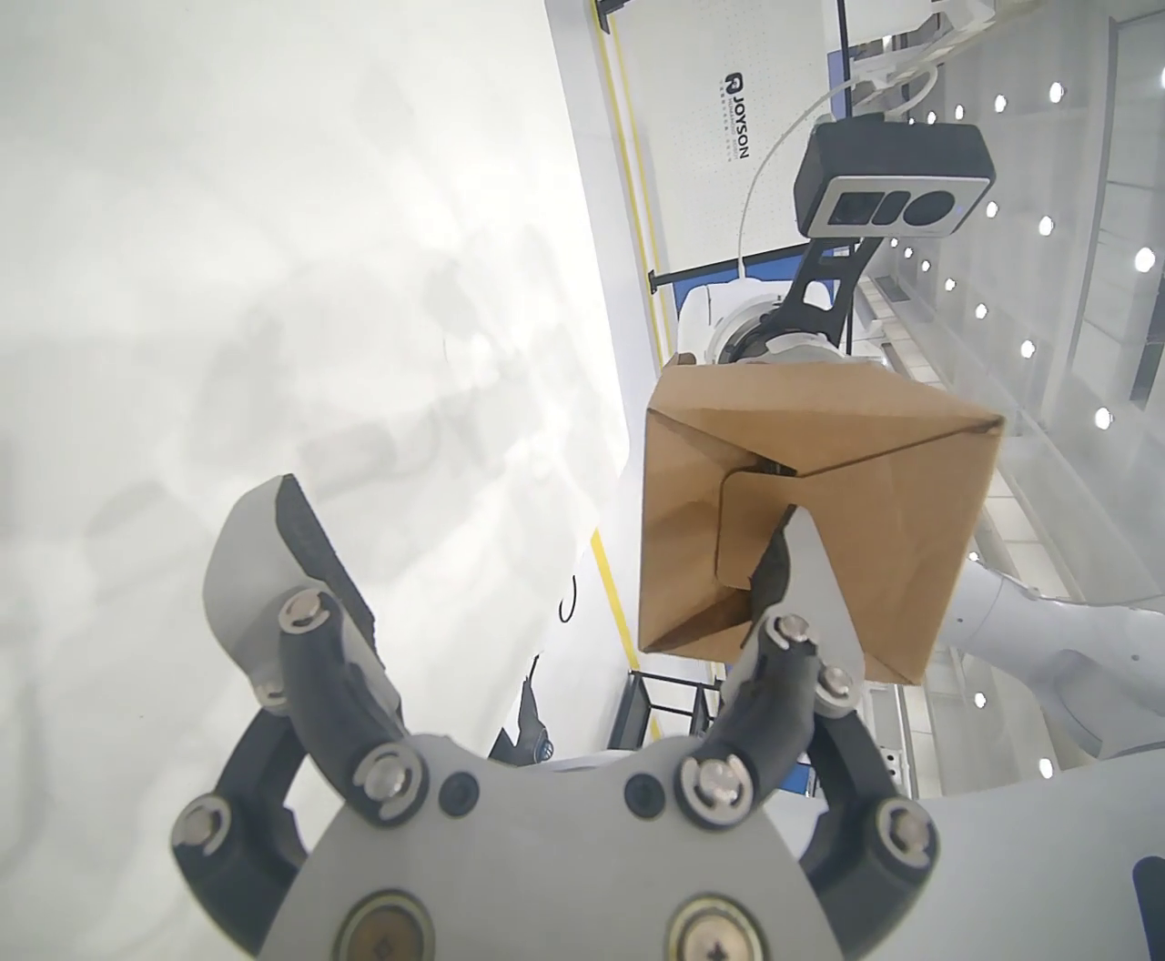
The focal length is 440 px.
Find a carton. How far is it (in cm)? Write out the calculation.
Pixel: (864, 474)
Edge pixels: (644, 488), (973, 531)
Apparent size = sqrt((973 - 644)^2 + (531 - 488)^2) = 332 px
Actual size ≈ 8.7 cm
Distance from the camera = focal length * actual size / apparent size = 440 * 8.7 / 332 = 11.5 cm
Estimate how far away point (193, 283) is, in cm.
16.8
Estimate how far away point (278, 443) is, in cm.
20.1
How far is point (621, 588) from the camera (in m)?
2.381
